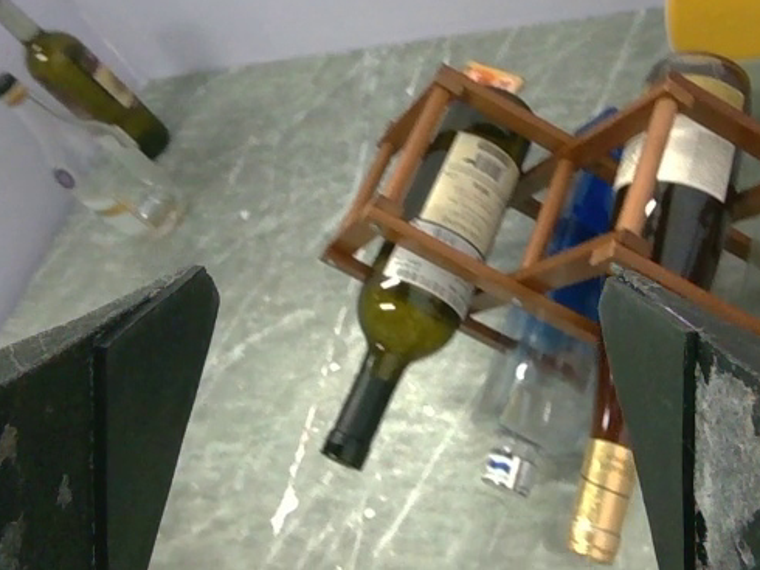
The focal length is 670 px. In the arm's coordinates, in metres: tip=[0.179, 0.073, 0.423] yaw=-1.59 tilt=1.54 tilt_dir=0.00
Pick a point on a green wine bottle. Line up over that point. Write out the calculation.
Green wine bottle: at (413, 302)
Spot straight below the gripper: (612, 547)
Offset right in the image: about -0.100 m
Offset up in the image: about 0.145 m
Image right, in the arm's axes = (cos(yaw), sin(yaw)) = (cos(-1.59), sin(-1.59)) = (-0.019, -1.000)
Image up, in the arm's axes = (-sin(yaw), cos(yaw)) = (1.000, -0.019)
Move = offset right * image right + offset up * image up = -0.100 * (-0.019, -1.000) + 0.145 * (1.000, -0.019) = (0.147, 0.097) m
New position = tip + move = (0.179, 0.073) + (0.147, 0.097) = (0.326, 0.170) m
Length of the move = sqrt(0.147^2 + 0.097^2) = 0.176 m
Lined up to begin with (within 0.02 m)? 0.176 >= 0.02, so no
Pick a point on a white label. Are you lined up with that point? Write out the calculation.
White label: at (462, 208)
Spot straight below the gripper: (612, 547)
Offset right in the image: about -0.062 m
Offset up in the image: about 0.207 m
Image right, in the arm's axes = (cos(yaw), sin(yaw)) = (cos(-1.59), sin(-1.59)) = (-0.019, -1.000)
Image up, in the arm's axes = (-sin(yaw), cos(yaw)) = (1.000, -0.019)
Move = offset right * image right + offset up * image up = -0.062 * (-0.019, -1.000) + 0.207 * (1.000, -0.019) = (0.208, 0.058) m
New position = tip + move = (0.179, 0.073) + (0.208, 0.058) = (0.387, 0.131) m
Length of the move = sqrt(0.208^2 + 0.058^2) = 0.216 m
Lined up (within 0.02 m)? 0.216 >= 0.02, so no
